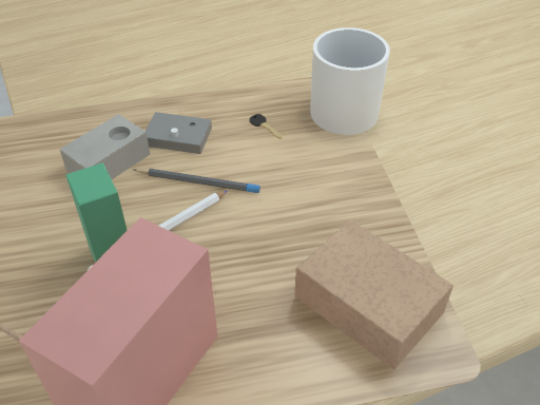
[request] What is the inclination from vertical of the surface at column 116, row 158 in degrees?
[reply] 0
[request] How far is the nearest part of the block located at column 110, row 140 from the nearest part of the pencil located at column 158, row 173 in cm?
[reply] 0.8
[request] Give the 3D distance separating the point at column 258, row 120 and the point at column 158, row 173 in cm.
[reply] 14.1
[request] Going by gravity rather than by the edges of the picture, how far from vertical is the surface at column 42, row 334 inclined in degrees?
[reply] 90
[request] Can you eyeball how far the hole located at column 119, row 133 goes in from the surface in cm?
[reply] 0.9
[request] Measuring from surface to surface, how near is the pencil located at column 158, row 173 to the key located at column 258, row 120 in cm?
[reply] 8.3
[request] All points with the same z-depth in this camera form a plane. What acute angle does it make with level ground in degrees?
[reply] 44
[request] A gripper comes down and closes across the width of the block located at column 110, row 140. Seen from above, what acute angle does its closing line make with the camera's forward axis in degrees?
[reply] 49
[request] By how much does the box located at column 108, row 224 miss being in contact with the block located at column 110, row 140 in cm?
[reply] 7.4
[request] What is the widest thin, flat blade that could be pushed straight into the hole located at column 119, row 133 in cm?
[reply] 2.3
